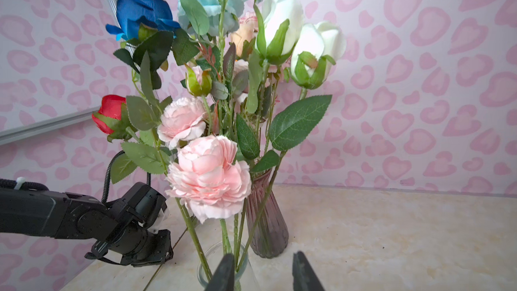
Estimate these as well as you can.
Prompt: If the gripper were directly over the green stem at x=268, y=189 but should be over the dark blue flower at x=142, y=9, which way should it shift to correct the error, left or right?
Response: left

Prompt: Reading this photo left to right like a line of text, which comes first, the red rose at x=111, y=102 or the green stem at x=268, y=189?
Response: the red rose

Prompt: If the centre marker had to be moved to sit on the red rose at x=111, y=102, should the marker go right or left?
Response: left

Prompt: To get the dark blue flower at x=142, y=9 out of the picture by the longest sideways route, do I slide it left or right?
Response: right

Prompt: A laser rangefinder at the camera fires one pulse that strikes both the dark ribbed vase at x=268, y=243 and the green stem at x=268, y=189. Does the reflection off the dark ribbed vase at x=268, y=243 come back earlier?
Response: no

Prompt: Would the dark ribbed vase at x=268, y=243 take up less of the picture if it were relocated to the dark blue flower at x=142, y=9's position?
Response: no

